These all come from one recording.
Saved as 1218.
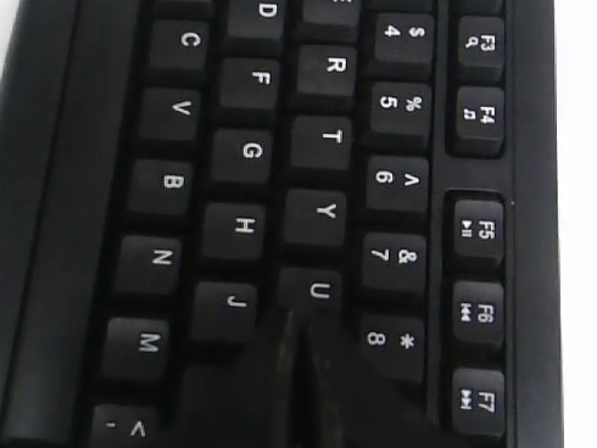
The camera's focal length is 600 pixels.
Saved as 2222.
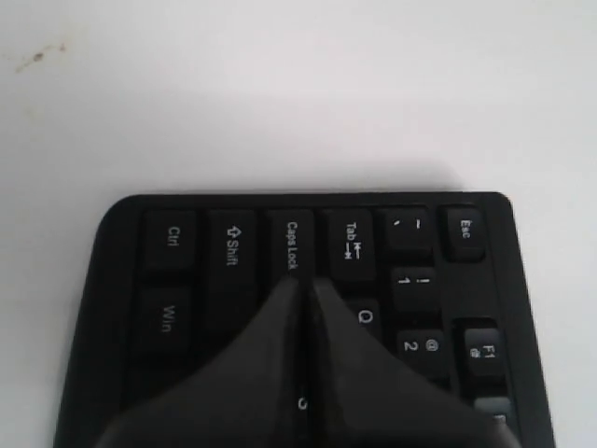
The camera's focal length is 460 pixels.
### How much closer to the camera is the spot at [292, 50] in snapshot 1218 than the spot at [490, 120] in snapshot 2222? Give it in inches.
1.4 in

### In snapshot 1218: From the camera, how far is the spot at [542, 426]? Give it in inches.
5.2 in

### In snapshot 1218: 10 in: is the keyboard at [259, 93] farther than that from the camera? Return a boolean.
False

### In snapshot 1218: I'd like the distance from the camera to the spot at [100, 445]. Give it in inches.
5.2 in

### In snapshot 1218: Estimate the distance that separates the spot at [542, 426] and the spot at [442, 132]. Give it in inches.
2.8 in

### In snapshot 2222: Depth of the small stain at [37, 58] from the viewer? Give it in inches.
7.2 in

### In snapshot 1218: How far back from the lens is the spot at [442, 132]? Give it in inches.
5.8 in

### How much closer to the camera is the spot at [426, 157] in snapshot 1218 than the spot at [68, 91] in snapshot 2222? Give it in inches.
1.3 in

